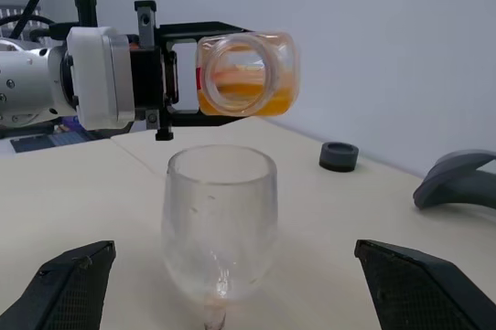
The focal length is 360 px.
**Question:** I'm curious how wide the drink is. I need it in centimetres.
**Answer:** Roughly 5.3 cm.

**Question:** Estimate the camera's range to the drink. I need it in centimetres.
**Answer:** 18.9 cm or so.

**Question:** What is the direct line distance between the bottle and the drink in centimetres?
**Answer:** About 1.3 cm.

